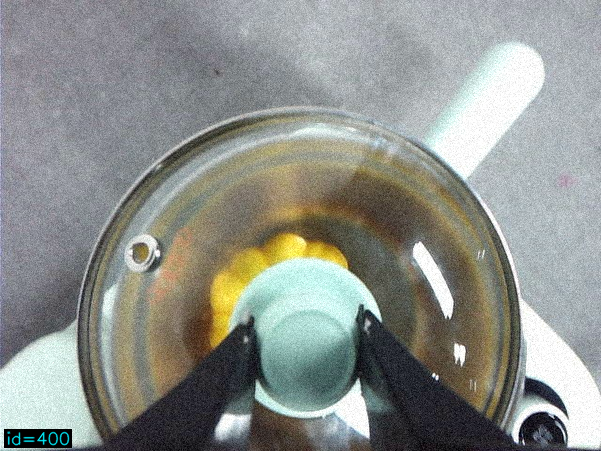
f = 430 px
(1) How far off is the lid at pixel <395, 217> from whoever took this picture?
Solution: 16.3 cm.
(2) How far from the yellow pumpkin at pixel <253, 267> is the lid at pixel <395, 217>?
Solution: 5.8 cm.
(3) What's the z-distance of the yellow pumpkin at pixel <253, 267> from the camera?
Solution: 16.1 cm.
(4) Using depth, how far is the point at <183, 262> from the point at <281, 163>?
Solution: 5.3 cm.
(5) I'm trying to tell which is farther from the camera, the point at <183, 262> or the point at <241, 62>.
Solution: The point at <241, 62>.
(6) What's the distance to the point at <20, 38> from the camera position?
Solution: 32.9 cm.
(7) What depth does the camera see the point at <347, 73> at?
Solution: 32.4 cm.
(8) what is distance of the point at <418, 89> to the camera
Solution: 32.2 cm.
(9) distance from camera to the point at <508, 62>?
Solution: 20.7 cm.
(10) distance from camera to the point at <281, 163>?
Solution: 16.3 cm.
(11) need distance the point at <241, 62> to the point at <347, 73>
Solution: 8.1 cm.
